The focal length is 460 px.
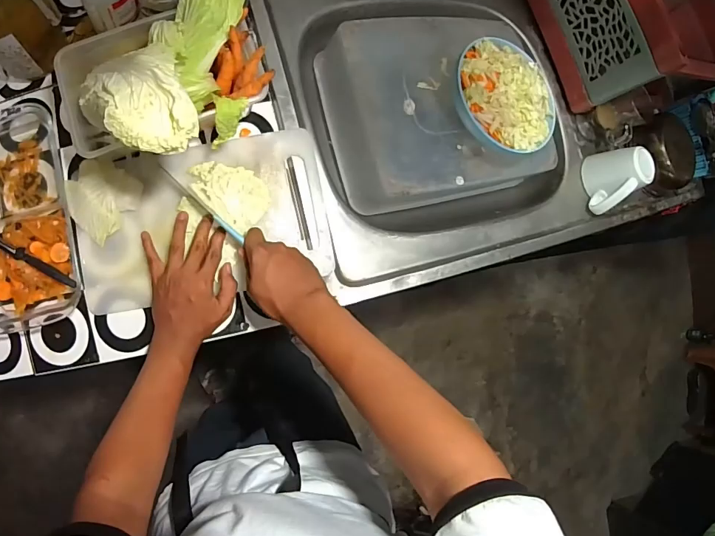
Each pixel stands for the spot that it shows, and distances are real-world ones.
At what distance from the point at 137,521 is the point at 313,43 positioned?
680mm

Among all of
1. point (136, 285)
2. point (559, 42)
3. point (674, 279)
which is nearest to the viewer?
point (136, 285)

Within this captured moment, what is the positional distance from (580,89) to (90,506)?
902 mm

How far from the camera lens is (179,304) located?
1.637 ft

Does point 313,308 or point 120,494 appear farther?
point 313,308

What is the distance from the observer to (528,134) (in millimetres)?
593

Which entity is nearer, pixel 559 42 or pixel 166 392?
pixel 166 392

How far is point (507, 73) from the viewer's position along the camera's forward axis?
58.6cm

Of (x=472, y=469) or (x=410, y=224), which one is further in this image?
(x=410, y=224)

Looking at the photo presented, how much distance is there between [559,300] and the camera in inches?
68.87

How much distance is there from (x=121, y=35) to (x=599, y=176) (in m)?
0.808

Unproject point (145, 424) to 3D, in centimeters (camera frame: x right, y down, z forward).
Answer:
(-20.3, 15.9, 39.7)

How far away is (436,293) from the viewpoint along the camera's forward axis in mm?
1599

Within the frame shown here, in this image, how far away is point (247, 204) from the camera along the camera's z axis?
0.562 meters

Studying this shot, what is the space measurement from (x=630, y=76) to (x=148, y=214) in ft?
2.477

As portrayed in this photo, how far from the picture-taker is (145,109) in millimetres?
372

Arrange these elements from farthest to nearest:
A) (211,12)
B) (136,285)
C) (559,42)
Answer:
1. (559,42)
2. (136,285)
3. (211,12)

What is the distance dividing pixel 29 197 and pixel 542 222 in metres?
0.777

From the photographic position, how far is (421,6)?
2.174ft

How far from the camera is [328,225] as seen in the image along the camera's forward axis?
60.2 cm

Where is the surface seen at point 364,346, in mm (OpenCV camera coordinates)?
(8, 75, 433)

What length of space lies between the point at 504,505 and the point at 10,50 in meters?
0.683

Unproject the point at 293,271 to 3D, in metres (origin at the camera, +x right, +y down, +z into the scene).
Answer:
(-0.069, 0.004, 0.493)
